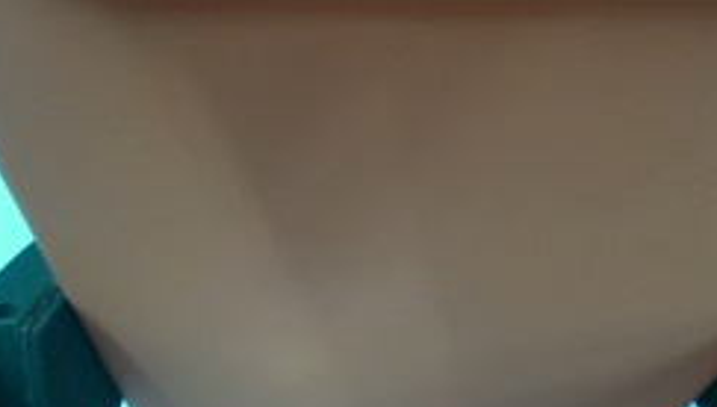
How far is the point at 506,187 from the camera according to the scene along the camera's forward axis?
0.051 m

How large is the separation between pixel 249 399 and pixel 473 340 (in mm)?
29

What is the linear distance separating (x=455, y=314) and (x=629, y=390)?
2.9 cm

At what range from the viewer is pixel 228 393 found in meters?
0.077

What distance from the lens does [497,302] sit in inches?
2.45

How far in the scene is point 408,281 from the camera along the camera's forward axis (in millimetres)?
60

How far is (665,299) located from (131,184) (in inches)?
2.00

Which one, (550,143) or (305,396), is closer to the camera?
(550,143)

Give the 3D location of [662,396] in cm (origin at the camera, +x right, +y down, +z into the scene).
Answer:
(3.7, 2.3, 8.0)

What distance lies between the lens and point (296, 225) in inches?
2.12

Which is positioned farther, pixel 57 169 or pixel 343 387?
pixel 343 387

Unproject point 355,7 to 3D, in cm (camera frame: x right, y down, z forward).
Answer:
(0.0, -1.2, 3.9)

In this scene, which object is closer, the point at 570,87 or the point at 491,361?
the point at 570,87

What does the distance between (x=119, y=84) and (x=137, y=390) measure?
5.1 cm

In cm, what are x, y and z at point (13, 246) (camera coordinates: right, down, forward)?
(-11.7, 1.5, 21.0)

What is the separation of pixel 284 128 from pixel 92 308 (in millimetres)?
37

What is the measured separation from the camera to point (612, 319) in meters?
0.066

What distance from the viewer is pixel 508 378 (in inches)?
2.90

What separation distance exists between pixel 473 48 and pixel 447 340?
0.115 feet

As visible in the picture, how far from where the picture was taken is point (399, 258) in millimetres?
57

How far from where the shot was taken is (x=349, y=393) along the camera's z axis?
0.248 feet
